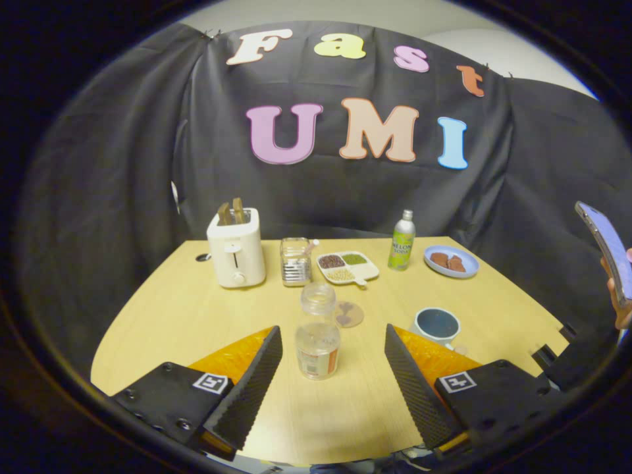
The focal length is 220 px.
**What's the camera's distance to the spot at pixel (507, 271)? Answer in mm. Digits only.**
822

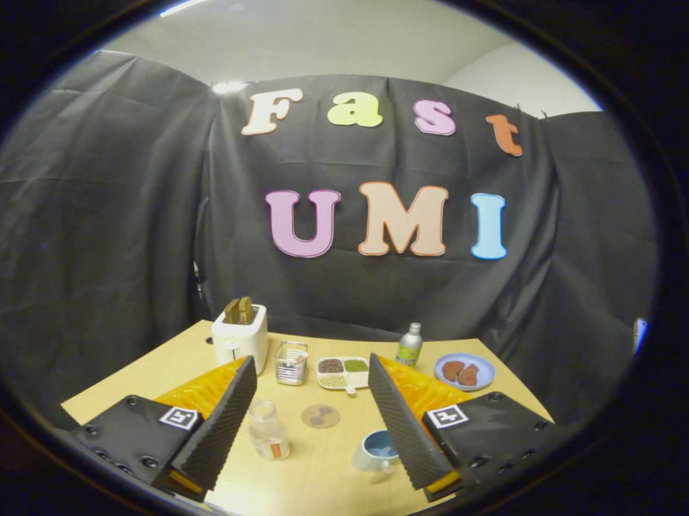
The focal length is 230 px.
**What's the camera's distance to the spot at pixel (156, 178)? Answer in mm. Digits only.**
629

